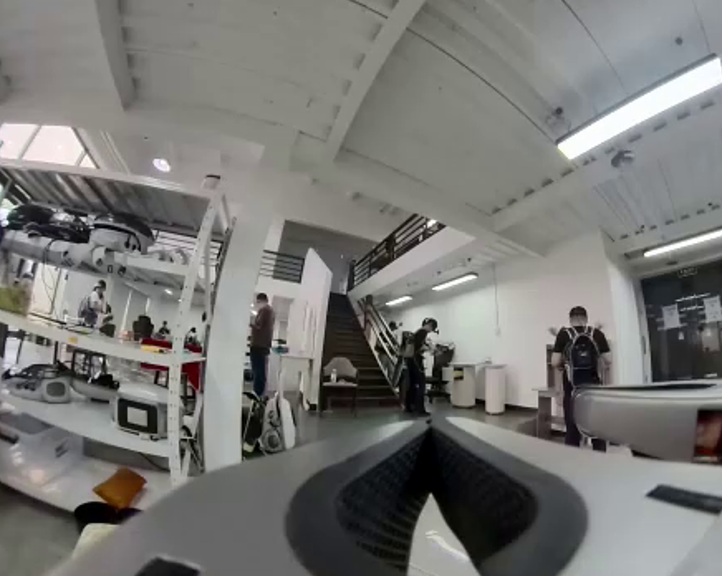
What's the z-distance of the surface at (411,414) from the camera in meters? Round it. Answer in a sentence.
In this image, the depth of the surface at (411,414) is roughly 3.0 m.
If I'm looking through this camera, how far away is the surface at (456,75) in meters? Round it. Answer in a sentence.
In camera coordinates, the surface at (456,75) has a depth of 1.2 m.
Say which is nearer to the lens: the surface at (343,133) or the surface at (502,368). Answer in a sentence.
Of the surface at (502,368) and the surface at (343,133), the one nearer the lens is the surface at (343,133).
Report the point-to-point distance between the surface at (502,368) and the surface at (606,235). I need it in meters. Round it. Answer in a sentence.
The surface at (606,235) lies at a distance from the surface at (502,368) of about 2.3 m.
Does the surface at (229,143) fall at a range of less than 0.71 m from the camera? Answer yes or no.
no
Identify the one closer to the camera: the surface at (606,235) or the surface at (350,212). Answer in a sentence.
Looking at the surface at (606,235) and the surface at (350,212), the camera sits closer to the surface at (606,235).
Calculate the distance from the surface at (229,143) to the surface at (343,133). I need it in meters. Round it. Answer in a sentence.
A string stretched from the surface at (229,143) to the surface at (343,133) would measure 0.9 m.
